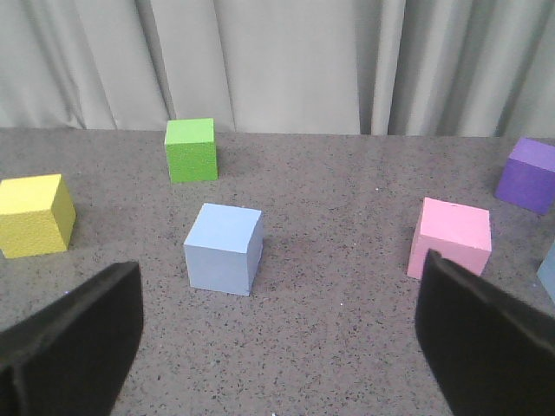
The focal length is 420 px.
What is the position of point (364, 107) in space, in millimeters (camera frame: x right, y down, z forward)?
(134, -127, 660)

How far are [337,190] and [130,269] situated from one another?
465 mm

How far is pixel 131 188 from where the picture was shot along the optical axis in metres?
0.550

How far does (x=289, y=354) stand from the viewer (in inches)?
14.36

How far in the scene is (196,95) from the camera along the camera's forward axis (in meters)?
0.623

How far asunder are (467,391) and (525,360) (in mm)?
19

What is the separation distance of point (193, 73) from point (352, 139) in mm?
253

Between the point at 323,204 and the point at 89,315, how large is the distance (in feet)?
1.493

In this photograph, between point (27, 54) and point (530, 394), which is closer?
point (530, 394)

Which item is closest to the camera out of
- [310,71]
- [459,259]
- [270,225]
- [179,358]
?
[179,358]

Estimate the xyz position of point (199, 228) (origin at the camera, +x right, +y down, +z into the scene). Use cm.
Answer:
(-7.5, 3.7, 40.0)

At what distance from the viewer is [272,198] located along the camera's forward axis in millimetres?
533

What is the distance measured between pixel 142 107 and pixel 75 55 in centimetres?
11.5

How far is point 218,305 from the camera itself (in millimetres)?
405

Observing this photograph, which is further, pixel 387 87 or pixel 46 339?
pixel 387 87

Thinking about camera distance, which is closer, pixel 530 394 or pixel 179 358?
pixel 530 394

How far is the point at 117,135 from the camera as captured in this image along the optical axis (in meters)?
0.655

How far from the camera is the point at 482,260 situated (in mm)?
388

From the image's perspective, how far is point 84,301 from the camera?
0.079 metres

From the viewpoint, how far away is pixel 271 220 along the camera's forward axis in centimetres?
50.1

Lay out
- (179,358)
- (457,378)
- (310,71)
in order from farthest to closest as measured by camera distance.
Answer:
1. (310,71)
2. (179,358)
3. (457,378)

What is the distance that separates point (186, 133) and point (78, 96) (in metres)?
0.230

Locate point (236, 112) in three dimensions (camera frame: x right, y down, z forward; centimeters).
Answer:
(-6.5, -11.9, 66.2)
